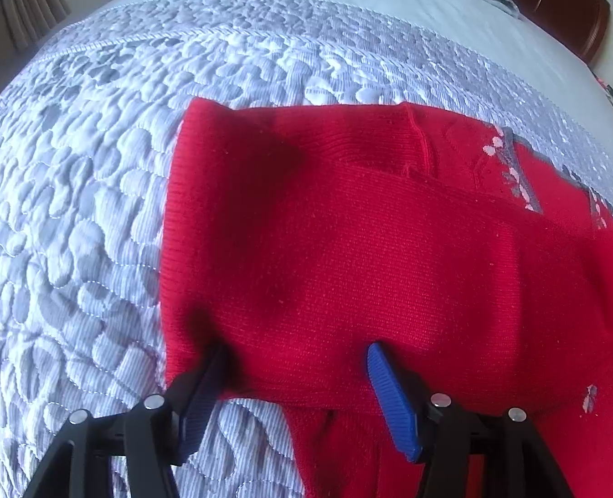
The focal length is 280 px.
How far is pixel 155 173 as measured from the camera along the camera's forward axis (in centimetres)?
12.5

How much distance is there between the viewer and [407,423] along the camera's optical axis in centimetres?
6.5

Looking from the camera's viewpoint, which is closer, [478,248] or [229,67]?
[478,248]

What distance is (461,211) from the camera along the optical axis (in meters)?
0.13

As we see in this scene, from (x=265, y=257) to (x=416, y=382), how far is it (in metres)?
0.07

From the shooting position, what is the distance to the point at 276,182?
0.12m

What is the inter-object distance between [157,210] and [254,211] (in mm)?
50

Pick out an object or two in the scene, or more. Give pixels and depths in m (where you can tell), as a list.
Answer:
- brown wooden headboard [572,13]
- quilted bedspread [69,237]: 0.105 m
- red knit sweater [343,247]: 0.114 m

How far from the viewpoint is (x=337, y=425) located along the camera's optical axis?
96mm

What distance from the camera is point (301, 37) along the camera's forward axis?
0.20 meters

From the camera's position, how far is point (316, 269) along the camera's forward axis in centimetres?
11.0

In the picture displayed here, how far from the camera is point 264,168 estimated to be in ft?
0.38

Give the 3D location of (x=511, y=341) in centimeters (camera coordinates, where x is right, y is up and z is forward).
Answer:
(10.3, -4.3, 10.6)

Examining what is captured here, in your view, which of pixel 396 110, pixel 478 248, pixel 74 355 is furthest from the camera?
pixel 396 110

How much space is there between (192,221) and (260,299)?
3.9 centimetres

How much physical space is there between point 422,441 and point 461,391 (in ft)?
0.19

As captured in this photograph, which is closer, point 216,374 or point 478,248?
point 216,374

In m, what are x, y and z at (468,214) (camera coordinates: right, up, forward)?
(0.086, 0.020, 0.131)
